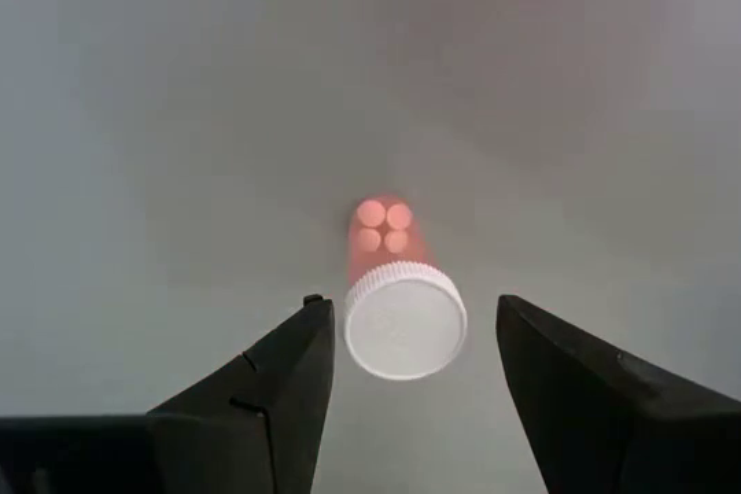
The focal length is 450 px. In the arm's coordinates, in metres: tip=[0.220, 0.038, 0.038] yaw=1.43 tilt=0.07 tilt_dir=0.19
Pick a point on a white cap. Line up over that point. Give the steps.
White cap: at (404, 325)
Spot straight below the gripper: (429, 324)
Error right in the image ≈ -0.007 m
Error up in the image ≈ 0.008 m
Image right, in the arm's axes = (cos(yaw), sin(yaw)) = (cos(1.43), sin(1.43)) = (0.140, 0.990)
Image up, in the arm's axes = (-sin(yaw), cos(yaw)) = (-0.990, 0.140)
Move = error right * image right + error up * image up = -0.007 * (0.140, 0.990) + 0.008 * (-0.990, 0.140) = (-0.009, -0.006) m
Goal = tip + move = (0.220, 0.038) + (-0.009, -0.006) = (0.211, 0.032) m
Distance to move = sqrt((-0.009)^2 + (-0.006)^2) = 0.011 m
Lined up already (within 0.02 m)? 0.011 < 0.02, so yes
